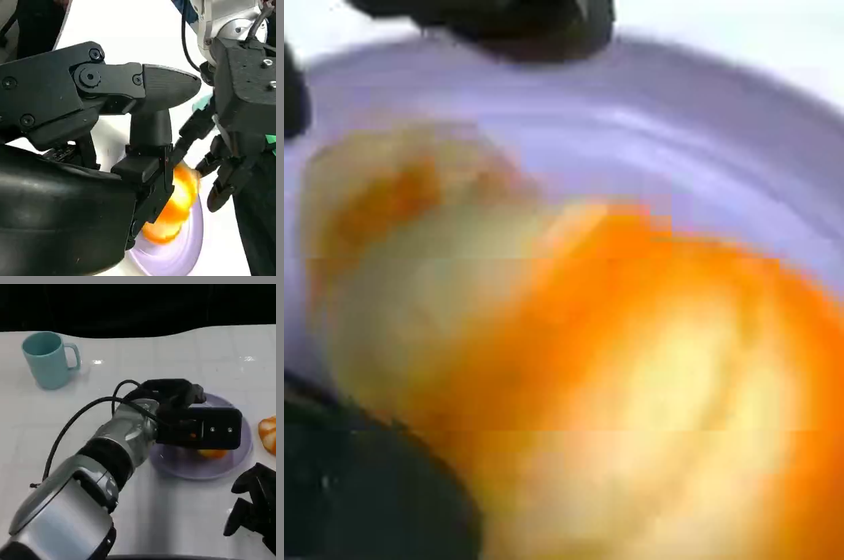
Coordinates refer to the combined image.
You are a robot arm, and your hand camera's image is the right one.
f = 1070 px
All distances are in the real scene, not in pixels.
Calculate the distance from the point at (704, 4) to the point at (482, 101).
around 9.2 centimeters

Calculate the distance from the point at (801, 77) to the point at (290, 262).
around 14.8 centimeters

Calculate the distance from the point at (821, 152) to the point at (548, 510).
around 13.6 centimeters

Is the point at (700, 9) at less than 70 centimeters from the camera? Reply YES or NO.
YES

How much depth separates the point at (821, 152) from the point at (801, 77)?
around 5.0 centimeters

